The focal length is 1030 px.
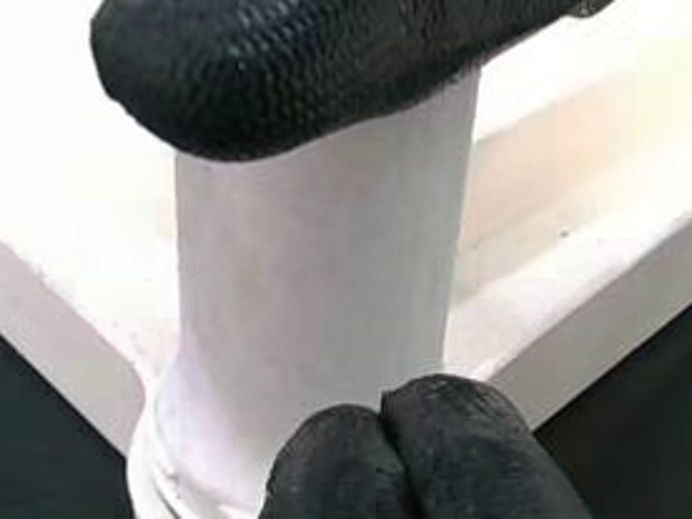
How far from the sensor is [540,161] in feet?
0.826

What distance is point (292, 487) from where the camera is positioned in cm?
7.8

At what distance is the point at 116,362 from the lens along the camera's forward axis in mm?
166

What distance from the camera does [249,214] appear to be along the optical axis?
0.105 meters

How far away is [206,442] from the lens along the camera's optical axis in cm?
12.7

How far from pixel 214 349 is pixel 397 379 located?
0.022 meters

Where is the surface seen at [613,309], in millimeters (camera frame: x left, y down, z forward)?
(-51, 10, 195)

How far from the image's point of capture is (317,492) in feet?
0.241

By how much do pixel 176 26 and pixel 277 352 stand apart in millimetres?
60

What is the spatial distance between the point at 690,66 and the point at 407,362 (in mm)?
214

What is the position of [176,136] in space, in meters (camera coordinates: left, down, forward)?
(0.010, -0.007, 0.062)

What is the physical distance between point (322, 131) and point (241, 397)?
6.2 cm

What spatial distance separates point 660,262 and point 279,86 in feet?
0.515

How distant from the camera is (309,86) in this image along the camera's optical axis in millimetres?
62

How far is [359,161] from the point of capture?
0.101m

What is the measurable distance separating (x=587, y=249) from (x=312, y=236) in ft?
0.444

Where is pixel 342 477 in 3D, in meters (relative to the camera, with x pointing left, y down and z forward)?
(0.000, 0.016, 0.075)

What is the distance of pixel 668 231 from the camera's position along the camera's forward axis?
20.1 cm
